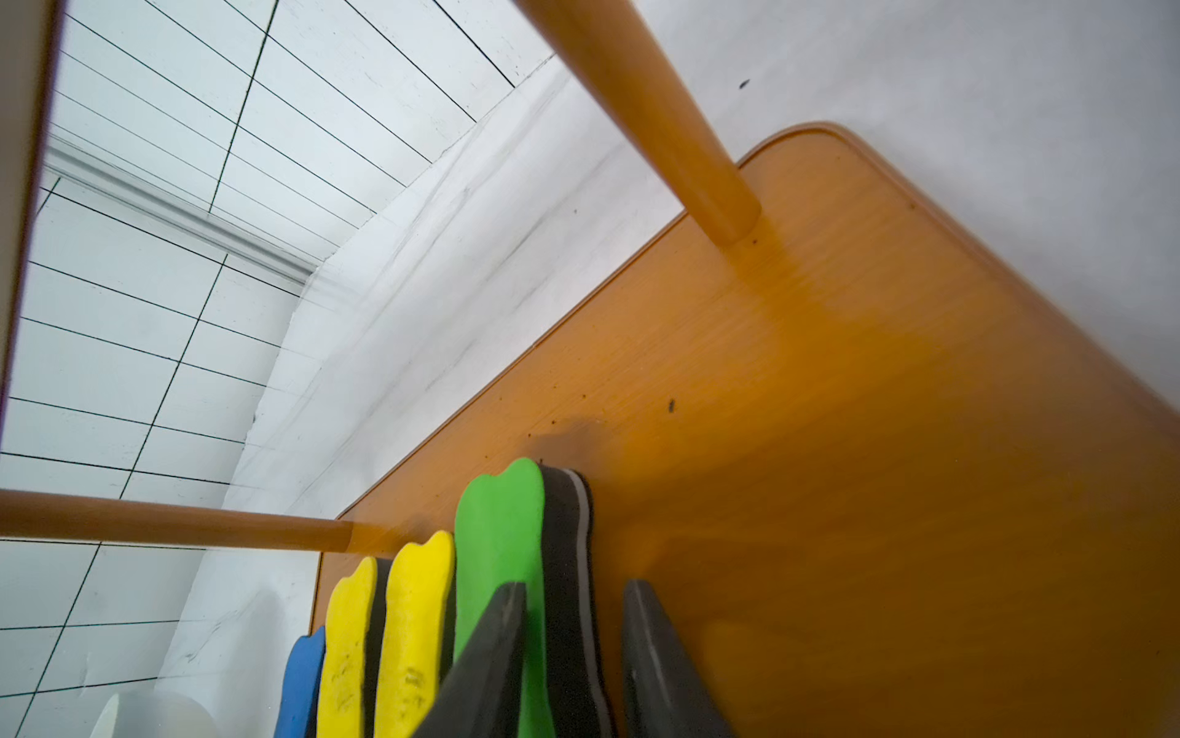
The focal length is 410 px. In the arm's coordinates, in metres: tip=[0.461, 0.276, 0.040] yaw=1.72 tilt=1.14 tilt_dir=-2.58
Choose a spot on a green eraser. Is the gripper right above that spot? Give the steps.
Green eraser: pixel (497, 543)
Where the gripper would land: (577, 605)
Offset right in the picture ≈ -0.019 m
Offset up in the picture ≈ 0.013 m
Picture right, in the arm's axes = (cos(yaw), sin(yaw)) = (cos(1.72), sin(1.72)) = (-0.149, 0.989)
Picture up, in the arm's axes = (-sin(yaw), cos(yaw)) = (-0.989, -0.149)
Move = offset right × picture right + offset up × picture up = -0.019 × (-0.149, 0.989) + 0.013 × (-0.989, -0.149) = (-0.010, -0.021) m
Target = tip + move = (0.461, 0.276) + (-0.010, -0.021) = (0.451, 0.255) m
Length of the move = √((-0.010)² + (-0.021)²) = 0.023 m
Lined up (within 0.02 m)? 0.023 ≥ 0.02, so no
